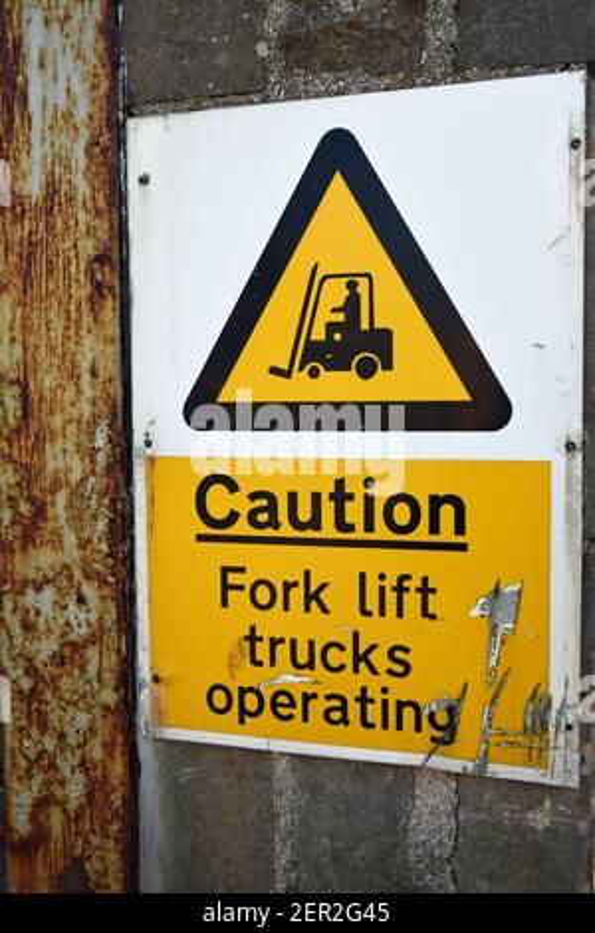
* **the forklift pictogram width, estimated (inches):** 3
* **the black triangle border physical width (inches):** 7
* **sensor-to-yellow warning triangle distance (inches):** 31
* **the yellow sign panel @ (x=354, y=604) longest dimension (inches):** 10
* **sensor-to-black triangle border distance (inches):** 31
* **the yellow warning triangle width (real) (inches):** 7
* **lens-to-yellow sign panel @ (x=354, y=604) distance (inches):** 32
